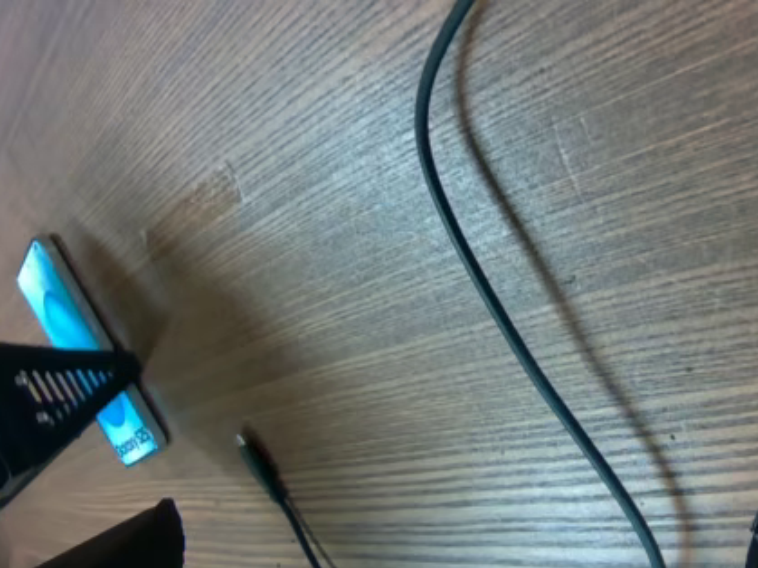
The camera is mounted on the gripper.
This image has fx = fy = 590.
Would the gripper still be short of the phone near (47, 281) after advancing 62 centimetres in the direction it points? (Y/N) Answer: N
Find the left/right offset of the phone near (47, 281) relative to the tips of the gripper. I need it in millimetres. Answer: 256 to the left
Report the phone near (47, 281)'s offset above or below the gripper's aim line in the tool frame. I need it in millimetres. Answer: 52 down
